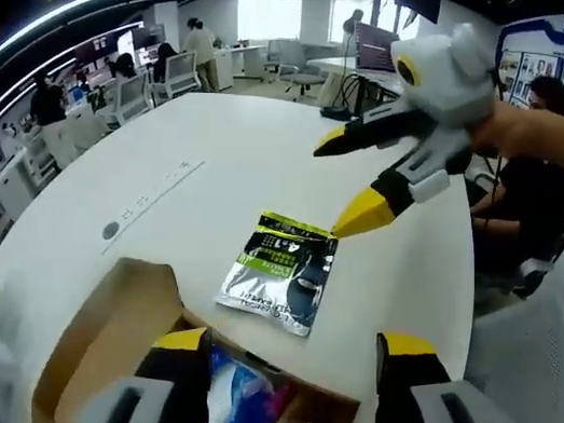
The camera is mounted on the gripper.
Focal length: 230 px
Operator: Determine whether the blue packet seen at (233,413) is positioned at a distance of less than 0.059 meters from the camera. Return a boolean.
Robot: false
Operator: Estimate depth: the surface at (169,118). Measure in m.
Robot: roughly 0.700 meters
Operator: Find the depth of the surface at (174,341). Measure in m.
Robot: roughly 0.079 meters
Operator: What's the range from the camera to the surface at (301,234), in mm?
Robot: roughly 325 millimeters
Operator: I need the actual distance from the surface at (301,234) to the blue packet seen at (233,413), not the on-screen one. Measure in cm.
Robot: roughly 24.7 centimeters
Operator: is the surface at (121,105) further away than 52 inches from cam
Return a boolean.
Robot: true
